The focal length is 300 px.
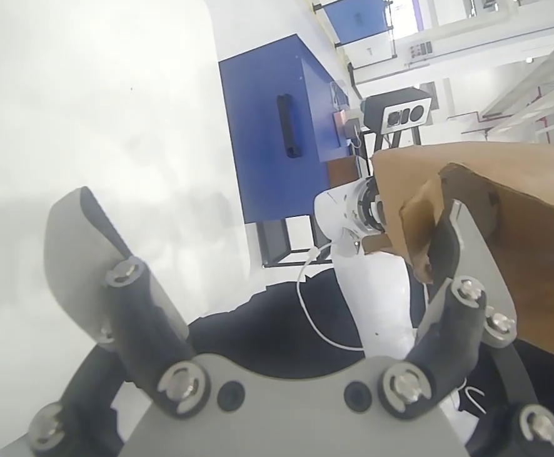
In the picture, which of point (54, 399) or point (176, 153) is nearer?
point (54, 399)

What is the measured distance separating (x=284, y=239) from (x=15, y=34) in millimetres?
2030

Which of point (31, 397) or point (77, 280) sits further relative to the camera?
point (31, 397)

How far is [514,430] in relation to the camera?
0.064 metres

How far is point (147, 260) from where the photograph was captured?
1.325 ft

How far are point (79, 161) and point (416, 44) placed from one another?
259.50 inches

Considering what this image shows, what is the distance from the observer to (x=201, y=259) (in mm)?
498

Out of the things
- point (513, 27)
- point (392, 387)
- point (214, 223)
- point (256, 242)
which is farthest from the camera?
point (513, 27)

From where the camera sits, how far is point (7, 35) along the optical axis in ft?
0.870

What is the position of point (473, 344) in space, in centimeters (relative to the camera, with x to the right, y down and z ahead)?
(4.7, 2.8, 7.1)

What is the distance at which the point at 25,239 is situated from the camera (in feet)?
0.921

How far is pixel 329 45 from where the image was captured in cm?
483.9

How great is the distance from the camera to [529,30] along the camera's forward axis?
4143mm

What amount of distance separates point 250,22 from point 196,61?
7.348ft

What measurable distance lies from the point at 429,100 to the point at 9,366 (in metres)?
0.456

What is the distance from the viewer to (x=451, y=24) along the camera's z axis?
4.775m

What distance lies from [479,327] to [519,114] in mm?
7852

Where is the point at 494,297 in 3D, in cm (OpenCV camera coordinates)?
(6.5, 2.1, 8.6)

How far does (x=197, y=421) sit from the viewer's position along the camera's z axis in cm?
5.9

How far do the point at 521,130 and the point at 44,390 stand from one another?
8321mm

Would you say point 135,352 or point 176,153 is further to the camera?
point 176,153

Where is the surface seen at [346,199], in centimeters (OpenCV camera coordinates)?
(9.3, -3.8, 39.6)

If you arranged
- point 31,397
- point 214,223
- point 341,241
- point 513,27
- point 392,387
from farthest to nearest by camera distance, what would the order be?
point 513,27 → point 214,223 → point 341,241 → point 31,397 → point 392,387
